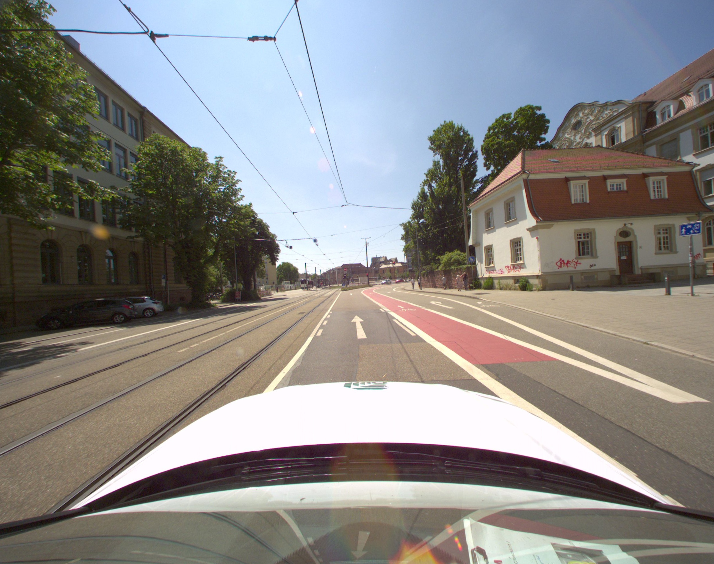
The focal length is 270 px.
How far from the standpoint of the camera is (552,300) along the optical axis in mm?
13262

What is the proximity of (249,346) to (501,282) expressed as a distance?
68.2ft

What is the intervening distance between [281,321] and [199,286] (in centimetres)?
1700

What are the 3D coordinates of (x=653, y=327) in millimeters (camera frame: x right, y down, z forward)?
(7356, 1164, 6744)

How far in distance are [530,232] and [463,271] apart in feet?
28.9

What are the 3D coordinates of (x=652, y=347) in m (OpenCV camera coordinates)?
(5.86, 1.33, 5.39)

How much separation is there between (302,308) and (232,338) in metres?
8.85

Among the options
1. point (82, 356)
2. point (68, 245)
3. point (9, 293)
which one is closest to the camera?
point (82, 356)

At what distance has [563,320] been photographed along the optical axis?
8701mm

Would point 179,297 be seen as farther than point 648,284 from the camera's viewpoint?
Yes

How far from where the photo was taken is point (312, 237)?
2601 centimetres

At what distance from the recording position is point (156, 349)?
277 inches

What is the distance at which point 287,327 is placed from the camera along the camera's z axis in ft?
30.6

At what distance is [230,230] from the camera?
2354 cm

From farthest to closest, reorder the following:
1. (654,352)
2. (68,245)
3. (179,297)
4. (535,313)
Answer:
(179,297), (68,245), (535,313), (654,352)

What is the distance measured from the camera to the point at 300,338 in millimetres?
7456

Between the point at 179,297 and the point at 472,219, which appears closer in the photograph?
the point at 472,219

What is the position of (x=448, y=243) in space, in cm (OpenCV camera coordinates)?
(1189, -497, 3659)

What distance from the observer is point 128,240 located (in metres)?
23.7

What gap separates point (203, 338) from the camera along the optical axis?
324 inches

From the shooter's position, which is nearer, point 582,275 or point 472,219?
point 582,275

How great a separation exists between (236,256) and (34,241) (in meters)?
18.7

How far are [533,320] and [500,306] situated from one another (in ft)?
13.4
